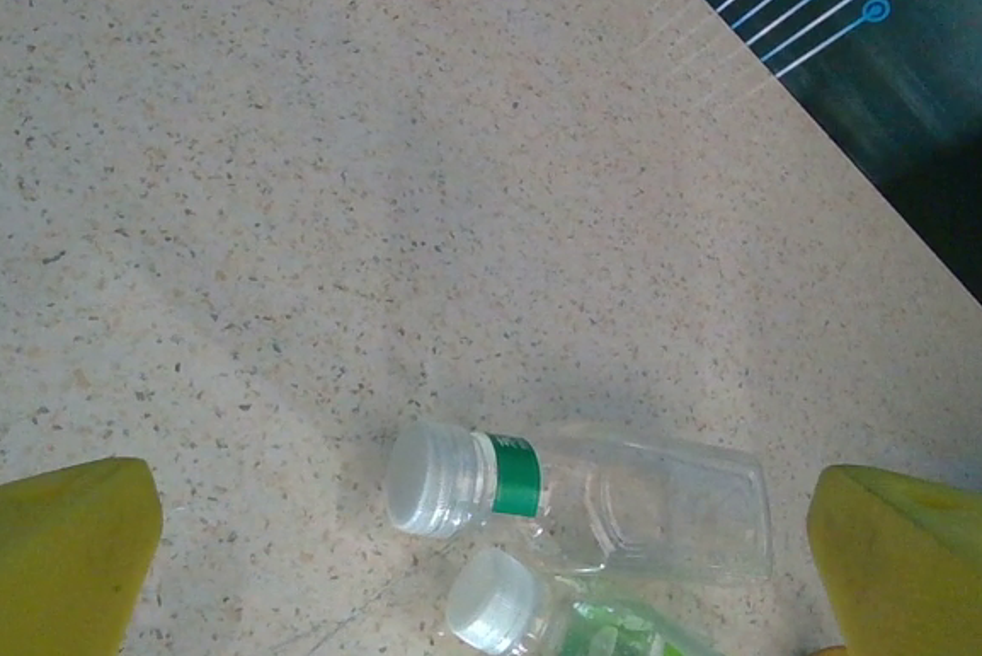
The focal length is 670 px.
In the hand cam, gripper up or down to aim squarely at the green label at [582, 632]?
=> down
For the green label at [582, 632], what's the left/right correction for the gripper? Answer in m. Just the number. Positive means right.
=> 0.039
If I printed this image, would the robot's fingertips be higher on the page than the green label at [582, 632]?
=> yes
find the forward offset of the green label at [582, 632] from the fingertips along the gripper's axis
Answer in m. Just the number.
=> 0.092
